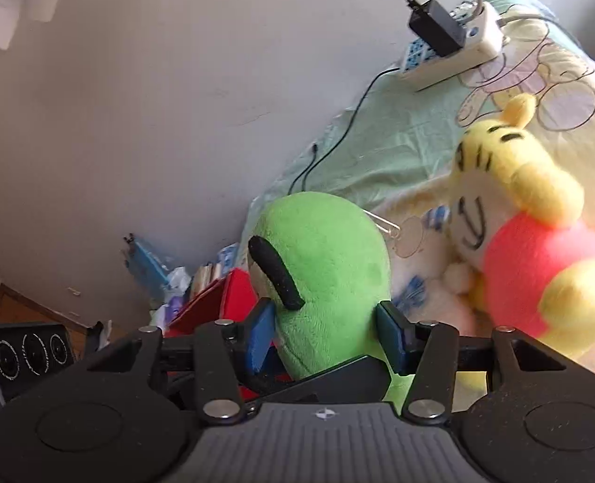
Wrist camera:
yellow bear plush visible?
=> yes
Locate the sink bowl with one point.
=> not visible
Out of the point at (325, 170) and the point at (485, 75), which one is the farther away?
=> the point at (325, 170)
